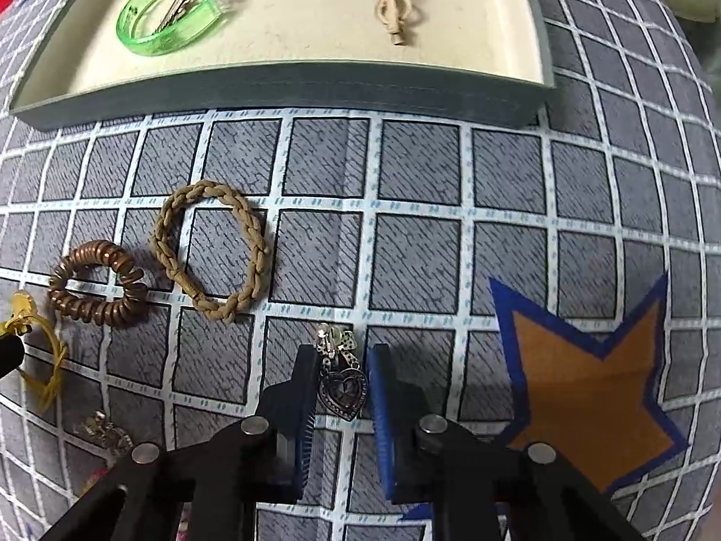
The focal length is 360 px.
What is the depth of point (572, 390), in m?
0.127
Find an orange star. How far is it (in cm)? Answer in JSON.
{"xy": [582, 376], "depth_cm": 12.7}
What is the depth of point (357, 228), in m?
0.142
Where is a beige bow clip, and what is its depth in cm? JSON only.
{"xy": [398, 4], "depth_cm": 15.3}
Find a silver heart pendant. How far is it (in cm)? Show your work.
Position in the image: (344, 388)
Endpoints: (338, 327), (345, 421)
Apparent size = √((345 - 338)² + (421 - 327)²) = 94 px
True size ≈ 3.5 cm
Distance from the camera = focal length · true size / apparent size = 360 · 3.5 / 94 = 13.4 cm
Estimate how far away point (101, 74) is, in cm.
16.3
